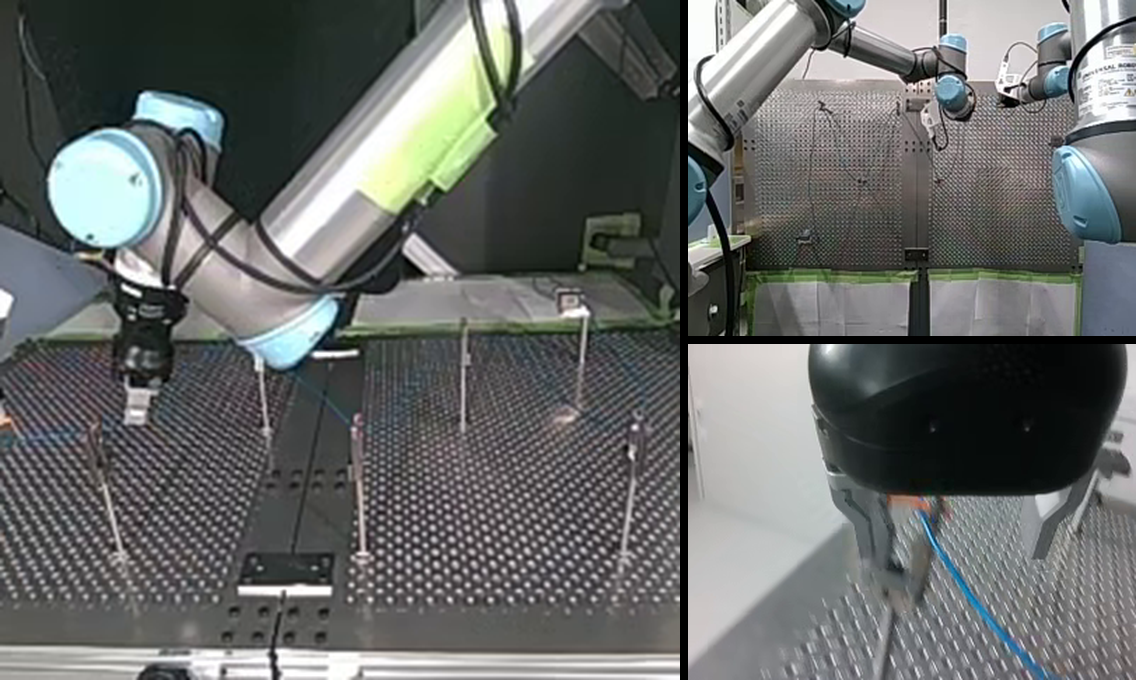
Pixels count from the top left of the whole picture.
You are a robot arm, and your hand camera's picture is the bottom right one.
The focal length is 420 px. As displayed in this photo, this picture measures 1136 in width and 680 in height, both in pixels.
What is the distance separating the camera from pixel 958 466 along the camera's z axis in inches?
3.46

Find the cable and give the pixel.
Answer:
(968, 599)

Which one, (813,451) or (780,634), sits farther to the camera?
(813,451)

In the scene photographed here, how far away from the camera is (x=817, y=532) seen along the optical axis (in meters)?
1.558

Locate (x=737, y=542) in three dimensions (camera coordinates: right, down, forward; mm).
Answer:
(-631, 110, 1554)

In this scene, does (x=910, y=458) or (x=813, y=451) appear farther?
(x=813, y=451)

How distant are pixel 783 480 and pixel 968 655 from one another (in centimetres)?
128.7

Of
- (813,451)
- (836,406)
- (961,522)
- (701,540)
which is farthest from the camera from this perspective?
(701,540)

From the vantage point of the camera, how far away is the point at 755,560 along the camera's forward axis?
1.481 meters

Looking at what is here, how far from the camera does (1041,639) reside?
372 millimetres

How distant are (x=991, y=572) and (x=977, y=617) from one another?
0.075m

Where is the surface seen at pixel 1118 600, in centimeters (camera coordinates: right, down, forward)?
(21.5, 9.3, 43.9)

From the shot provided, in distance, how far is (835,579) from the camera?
0.396 meters

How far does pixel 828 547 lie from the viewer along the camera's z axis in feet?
1.442

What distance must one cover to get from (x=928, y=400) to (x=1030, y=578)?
40.4cm

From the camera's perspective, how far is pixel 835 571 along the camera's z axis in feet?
1.335

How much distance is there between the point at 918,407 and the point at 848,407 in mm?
13

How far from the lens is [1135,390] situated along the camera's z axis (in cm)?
102.1
